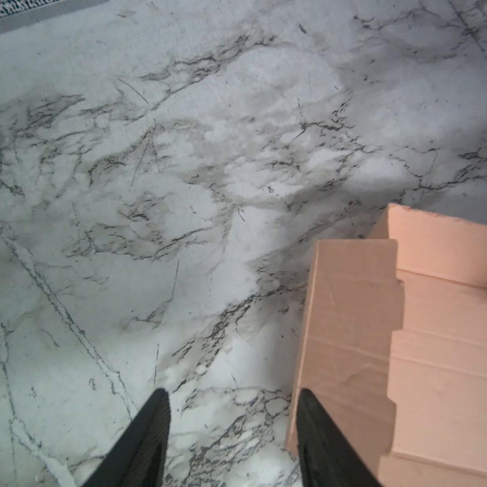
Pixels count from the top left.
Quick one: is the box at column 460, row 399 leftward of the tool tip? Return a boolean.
False
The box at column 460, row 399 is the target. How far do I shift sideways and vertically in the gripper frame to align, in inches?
5.4 inches to the right, 2.3 inches down
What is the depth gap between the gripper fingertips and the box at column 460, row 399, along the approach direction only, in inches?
1.7 inches
